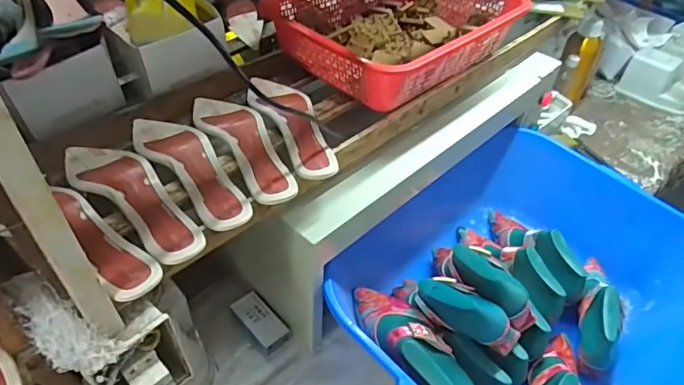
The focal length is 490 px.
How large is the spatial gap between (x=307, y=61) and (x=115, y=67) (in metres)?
0.280

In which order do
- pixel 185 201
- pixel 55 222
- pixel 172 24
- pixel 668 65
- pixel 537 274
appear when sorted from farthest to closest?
1. pixel 668 65
2. pixel 537 274
3. pixel 172 24
4. pixel 185 201
5. pixel 55 222

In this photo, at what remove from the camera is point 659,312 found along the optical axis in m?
0.830

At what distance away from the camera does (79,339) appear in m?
0.447

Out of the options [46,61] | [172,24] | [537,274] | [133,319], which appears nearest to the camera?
[133,319]

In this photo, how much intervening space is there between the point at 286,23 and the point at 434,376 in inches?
20.92

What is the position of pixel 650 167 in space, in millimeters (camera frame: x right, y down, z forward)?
(732, -58, 1139)

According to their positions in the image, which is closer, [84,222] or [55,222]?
[55,222]

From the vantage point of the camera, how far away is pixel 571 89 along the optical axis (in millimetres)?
1210

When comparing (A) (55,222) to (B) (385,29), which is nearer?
(A) (55,222)

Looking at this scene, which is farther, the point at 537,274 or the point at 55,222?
the point at 537,274

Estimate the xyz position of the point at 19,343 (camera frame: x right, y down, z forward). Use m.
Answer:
(-0.296, 0.140, 0.445)

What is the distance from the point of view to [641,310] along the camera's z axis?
33.45 inches

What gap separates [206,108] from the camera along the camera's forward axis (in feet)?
2.222

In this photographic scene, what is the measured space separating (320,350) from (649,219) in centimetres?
62.9

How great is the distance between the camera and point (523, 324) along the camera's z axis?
69.0 centimetres

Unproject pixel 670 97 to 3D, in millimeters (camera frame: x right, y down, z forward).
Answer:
(890, -254, 1310)

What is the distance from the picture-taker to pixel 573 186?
942mm

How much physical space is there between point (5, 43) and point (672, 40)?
1550mm

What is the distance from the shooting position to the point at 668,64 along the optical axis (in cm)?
130.1

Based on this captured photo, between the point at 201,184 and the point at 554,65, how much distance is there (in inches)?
27.88

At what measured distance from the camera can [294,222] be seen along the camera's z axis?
0.628 metres

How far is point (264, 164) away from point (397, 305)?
0.299 m
